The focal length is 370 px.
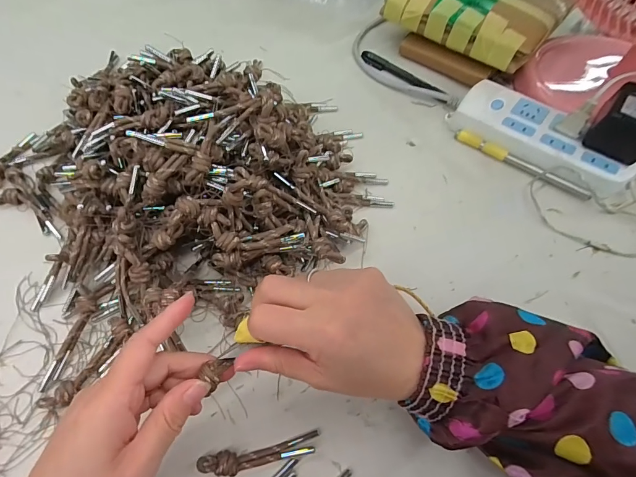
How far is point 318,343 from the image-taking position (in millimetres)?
199

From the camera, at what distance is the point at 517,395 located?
0.700 ft

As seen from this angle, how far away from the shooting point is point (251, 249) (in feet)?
1.012

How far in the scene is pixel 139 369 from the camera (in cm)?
19.4

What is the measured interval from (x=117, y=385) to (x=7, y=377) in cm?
17.8

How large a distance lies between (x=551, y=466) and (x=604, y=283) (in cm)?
20.0

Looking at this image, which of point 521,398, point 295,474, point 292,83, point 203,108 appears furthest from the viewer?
point 292,83

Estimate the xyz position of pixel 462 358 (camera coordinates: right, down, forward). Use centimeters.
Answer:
(8.4, 7.1, 22.6)

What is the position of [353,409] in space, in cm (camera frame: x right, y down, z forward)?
(2.6, 13.3, 28.8)

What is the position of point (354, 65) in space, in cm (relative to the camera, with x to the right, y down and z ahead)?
(4.6, -23.4, 51.8)

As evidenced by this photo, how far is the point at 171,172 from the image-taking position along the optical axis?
0.992 ft

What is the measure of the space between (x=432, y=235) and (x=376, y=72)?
257mm

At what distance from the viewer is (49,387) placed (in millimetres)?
272

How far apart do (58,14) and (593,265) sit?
2.486 ft

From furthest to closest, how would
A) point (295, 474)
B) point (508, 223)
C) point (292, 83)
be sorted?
point (292, 83) → point (508, 223) → point (295, 474)

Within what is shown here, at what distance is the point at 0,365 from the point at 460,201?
1.475ft

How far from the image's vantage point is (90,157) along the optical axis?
336 millimetres

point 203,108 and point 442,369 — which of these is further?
point 203,108

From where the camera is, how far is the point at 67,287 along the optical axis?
0.308 meters

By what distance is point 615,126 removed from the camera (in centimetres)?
39.1

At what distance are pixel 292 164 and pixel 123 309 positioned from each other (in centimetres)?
19.4

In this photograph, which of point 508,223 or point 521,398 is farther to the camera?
point 508,223

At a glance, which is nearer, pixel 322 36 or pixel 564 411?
pixel 564 411
